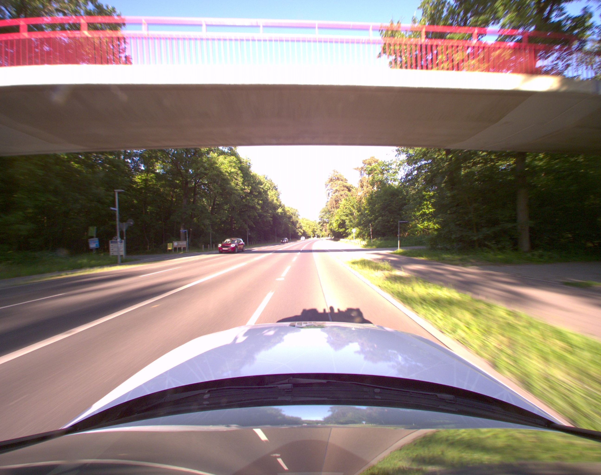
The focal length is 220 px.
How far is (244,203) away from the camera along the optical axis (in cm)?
4223

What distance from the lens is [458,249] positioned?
14.2 meters

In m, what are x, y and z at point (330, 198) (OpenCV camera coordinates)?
(8.41, -12.02, 72.38)

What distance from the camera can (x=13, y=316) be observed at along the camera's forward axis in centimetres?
452

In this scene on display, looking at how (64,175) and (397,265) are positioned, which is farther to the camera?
(64,175)

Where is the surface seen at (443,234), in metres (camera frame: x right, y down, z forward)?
(10.30, -0.13, 16.69)

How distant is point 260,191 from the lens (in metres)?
48.4

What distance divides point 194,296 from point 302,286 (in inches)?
121

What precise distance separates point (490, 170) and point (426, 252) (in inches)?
273

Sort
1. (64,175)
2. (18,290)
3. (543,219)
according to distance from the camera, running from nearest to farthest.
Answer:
(18,290) < (543,219) < (64,175)

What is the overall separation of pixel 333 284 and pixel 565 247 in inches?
548

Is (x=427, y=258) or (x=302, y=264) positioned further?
(x=427, y=258)

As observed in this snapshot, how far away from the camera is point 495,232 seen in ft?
46.8

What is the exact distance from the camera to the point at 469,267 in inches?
400

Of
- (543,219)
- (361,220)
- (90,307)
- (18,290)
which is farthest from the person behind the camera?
(361,220)

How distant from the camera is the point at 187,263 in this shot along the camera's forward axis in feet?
47.1

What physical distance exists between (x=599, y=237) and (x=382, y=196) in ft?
96.5

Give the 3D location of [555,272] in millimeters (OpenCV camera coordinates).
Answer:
(9135, 1298, 8188)

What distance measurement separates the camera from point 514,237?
40.3 feet

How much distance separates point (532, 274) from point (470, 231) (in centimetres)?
608

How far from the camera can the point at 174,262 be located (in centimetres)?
1452

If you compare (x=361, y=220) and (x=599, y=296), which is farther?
(x=361, y=220)

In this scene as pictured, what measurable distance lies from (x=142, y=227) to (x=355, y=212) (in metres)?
46.5
